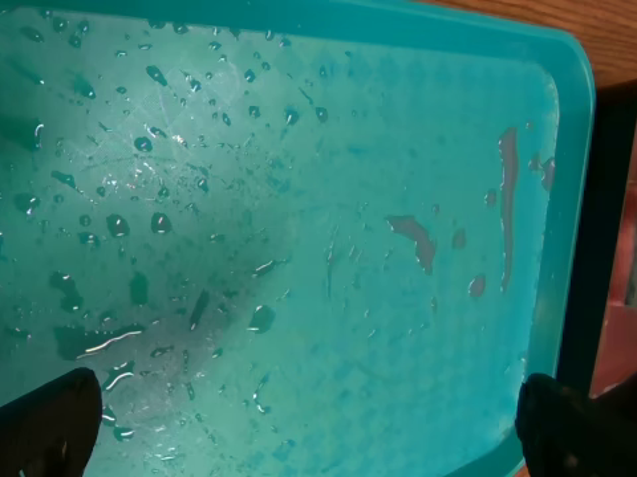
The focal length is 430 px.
### Is point (68,240) less than 4 inches from the camera? Yes or no?
No

### need distance point (500,56) to point (143,73)
I need it in inches.
My estimate is 7.5 inches.

### Report the depth value at point (190,143). I need it in inches.
Approximately 6.6 inches.

### Depth estimate for point (604,256), please. I need it in inches.
About 11.0 inches.

